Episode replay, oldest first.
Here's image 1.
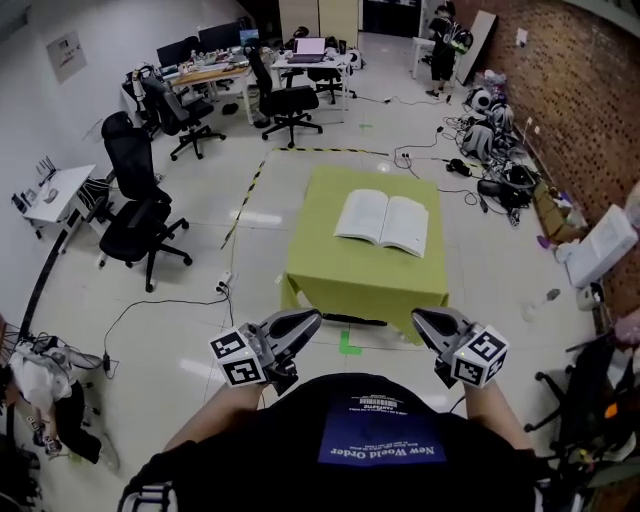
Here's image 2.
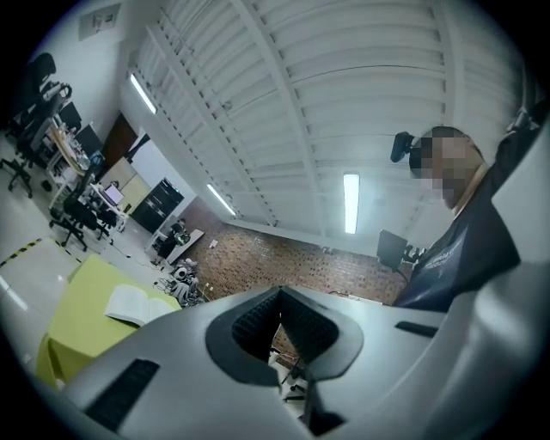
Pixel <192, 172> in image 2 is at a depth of 3.38 meters.
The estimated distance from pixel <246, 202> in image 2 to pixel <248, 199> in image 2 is 0.24 meters.
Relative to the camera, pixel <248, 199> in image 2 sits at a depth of 3.58 meters.
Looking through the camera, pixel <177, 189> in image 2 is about 7.01 meters away.
